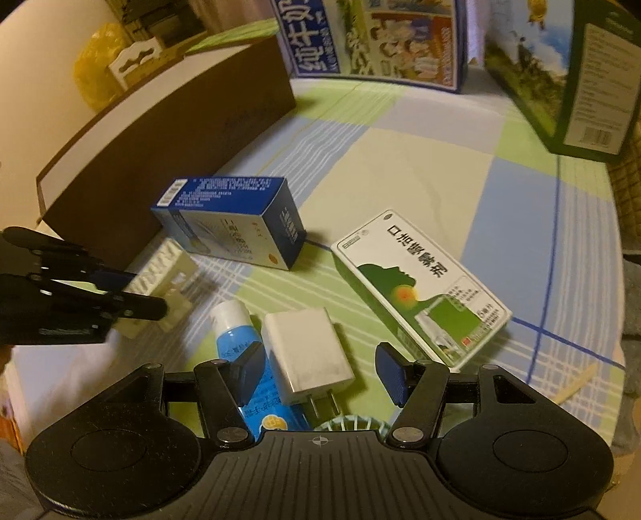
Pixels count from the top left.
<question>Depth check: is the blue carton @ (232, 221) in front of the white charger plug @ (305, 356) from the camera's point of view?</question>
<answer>no</answer>
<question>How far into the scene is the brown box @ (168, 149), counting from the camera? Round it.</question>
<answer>27 cm</answer>
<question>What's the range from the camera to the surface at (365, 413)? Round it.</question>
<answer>17 cm</answer>
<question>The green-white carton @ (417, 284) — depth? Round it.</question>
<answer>18 cm</answer>
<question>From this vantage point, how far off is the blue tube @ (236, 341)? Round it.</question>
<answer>19 cm</answer>
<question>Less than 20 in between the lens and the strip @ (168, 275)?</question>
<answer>yes</answer>
